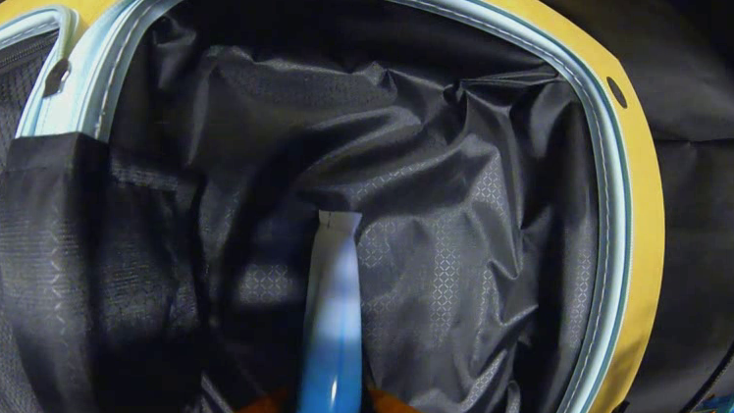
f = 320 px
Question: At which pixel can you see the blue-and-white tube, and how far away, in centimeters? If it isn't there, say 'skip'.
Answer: 332,346, 10.5 cm

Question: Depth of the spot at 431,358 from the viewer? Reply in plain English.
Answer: The z-distance from the camera to the spot at 431,358 is 14.9 cm.

